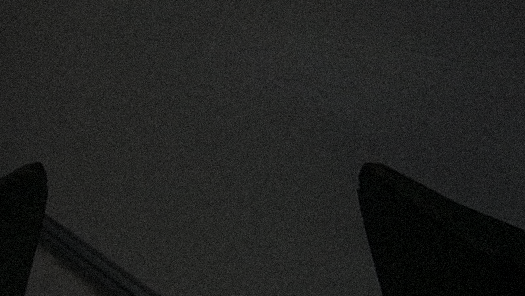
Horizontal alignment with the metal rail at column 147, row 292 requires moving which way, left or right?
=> Left.
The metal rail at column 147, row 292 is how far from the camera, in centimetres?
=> 39.5 cm.
